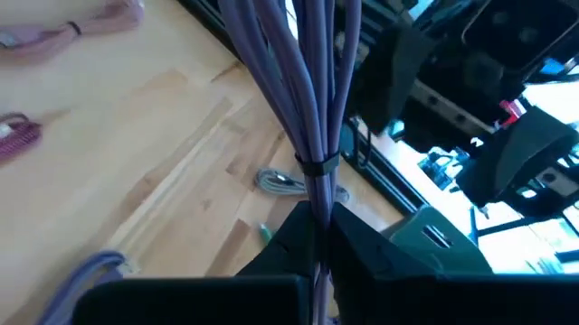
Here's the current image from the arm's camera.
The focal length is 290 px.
Quick check: how far is the surface at (104, 187) from the surface at (474, 46)?
(A) 30.7cm
(B) 14.0cm
Answer: (A)
Tell me how far into the scene the surface at (258, 45) sits, measured from the camera.
(A) 14.2cm
(B) 30.1cm
(C) 6.7cm
(D) 64.0cm
Answer: (C)
how much further is the surface at (160, 75) than the surface at (104, 187) from the cam
(A) 9.0cm
(B) 5.6cm
(C) 3.5cm
Answer: (A)
How far does the surface at (160, 75) sit from the surface at (488, 131)?
(A) 33.9cm
(B) 16.7cm
Answer: (A)
How far from the surface at (258, 45) is the surface at (102, 236)?
(A) 11.4cm
(B) 24.8cm
Answer: (B)
Please report the distance between the lens and the surface at (102, 236).
(A) 24.2cm
(B) 51.3cm
Answer: (A)
